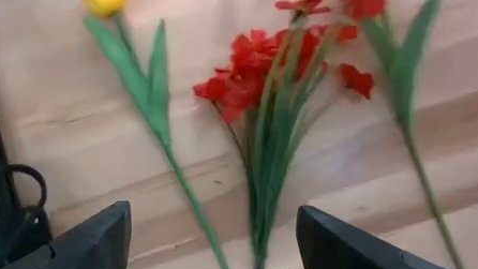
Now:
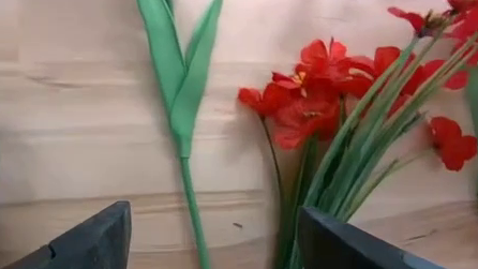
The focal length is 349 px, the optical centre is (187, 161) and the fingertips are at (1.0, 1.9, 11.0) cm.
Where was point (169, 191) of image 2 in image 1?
[164, 171]
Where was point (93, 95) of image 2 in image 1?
[94, 121]
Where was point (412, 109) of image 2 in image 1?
[315, 68]
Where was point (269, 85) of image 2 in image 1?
[210, 80]
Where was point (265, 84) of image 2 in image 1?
[207, 79]
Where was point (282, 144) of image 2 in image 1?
[231, 118]
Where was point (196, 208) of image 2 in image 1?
[185, 179]
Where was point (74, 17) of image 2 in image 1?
[65, 71]
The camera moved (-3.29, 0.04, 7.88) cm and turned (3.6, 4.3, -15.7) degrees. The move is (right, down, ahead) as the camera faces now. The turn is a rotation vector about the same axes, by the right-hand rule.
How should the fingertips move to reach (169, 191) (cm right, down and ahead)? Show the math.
Match in image 1: (164, 171)
Lens distortion: small
Corrected for the turn = (164, 171) rotated by (-3.6, -4.3, 15.7) degrees = (133, 183)
Disparity in x = 133 - 169 = -36 px
Pixels from centre = 133 - 187 = -54 px
Depth = (focal length * move right - pixels from centre * move ahead) / disparity = (349 * (-3.29) - (-54) * 7.88) / (-36) = (-1148.21 - (-425.52)) / (-36) = -722.69 / (-36) = 20.1 cm
Right of the camera = (x - centre x) * depth / focal length = (169 - 187) * 20.1 / 349 = -1.0 cm
Down from the camera = (y - centre y) * depth / focal length = (191 - 161) * 20.1 / 349 = 1.7 cm
Offset = (right, down, depth) - fingertips = (-1.0, 1.7, 20.1) - (1.0, 1.9, 11.0) = (-2.0, -0.2, 9.1) cm
Between the fingers? no
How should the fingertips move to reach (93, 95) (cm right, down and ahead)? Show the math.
Match in image 1: (94, 121)
Lens distortion: small
Corrected for the turn = (94, 121) rotated by (-3.6, -4.3, 15.7) degrees = (78, 115)
Disparity in y = 115 - 95 = 20 px
Pixels from centre = 115 - 161 = -46 px
Depth = (focal length * move down - pixels from centre * move ahead) / disparity = (349 * 0.04 - (-46) * 7.88) / 20 = (13.96 - (-362.48)) / 20 = 376.44 / 20 = 18.8 cm
Right of the camera = (x - centre x) * depth / focal length = (93 - 187) * 18.8 / 349 = -5.1 cm
Down from the camera = (y - centre y) * depth / focal length = (95 - 161) * 18.8 / 349 = -3.6 cm
Offset = (right, down, depth) - fingertips = (-5.1, -3.6, 18.8) - (1.0, 1.9, 11.0) = (-6.1, -5.5, 7.8) cm
Between the fingers? no
